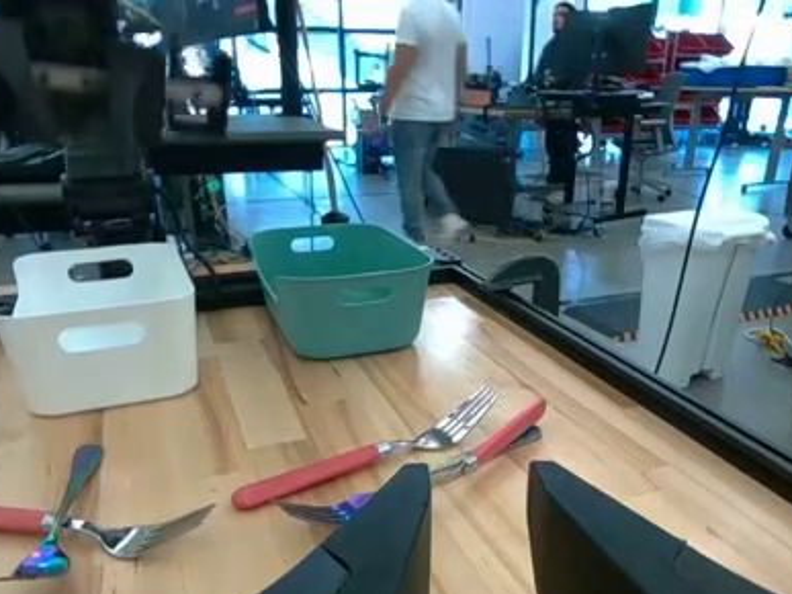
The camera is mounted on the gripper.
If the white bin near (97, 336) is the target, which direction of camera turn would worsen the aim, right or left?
right
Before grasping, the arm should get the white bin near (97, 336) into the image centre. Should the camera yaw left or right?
left
